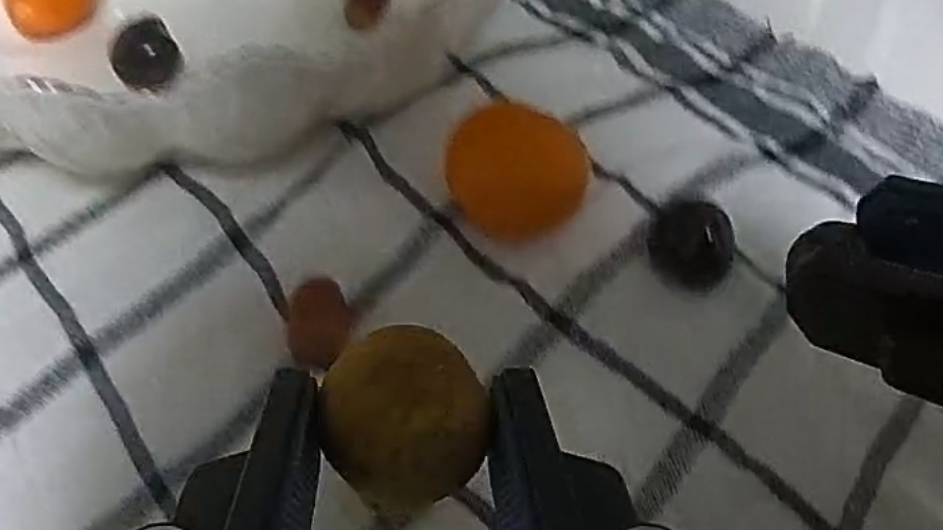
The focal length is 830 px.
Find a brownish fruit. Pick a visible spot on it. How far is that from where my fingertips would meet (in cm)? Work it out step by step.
Where the fingertips would meet: pixel (401, 397), depth: about 13.1 cm
Brownish fruit: pixel (407, 435), depth: about 10.7 cm
Forward = object depth - fingertip depth = 10.7 - 13.1 = -2.4 cm
Right of the fingertips: about 0.1 cm
Down from the fingertips: about -0.1 cm
Straight-line distance = sqrt(forward^2 + right^2 + down^2) = sqrt((-2.4)^2 + 0.1^2 + (-0.1)^2) = 2.4 cm
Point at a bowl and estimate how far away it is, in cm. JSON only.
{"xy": [199, 129], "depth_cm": 23.8}
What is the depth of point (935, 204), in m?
0.127
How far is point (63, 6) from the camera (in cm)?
33.4
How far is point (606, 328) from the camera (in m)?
0.235
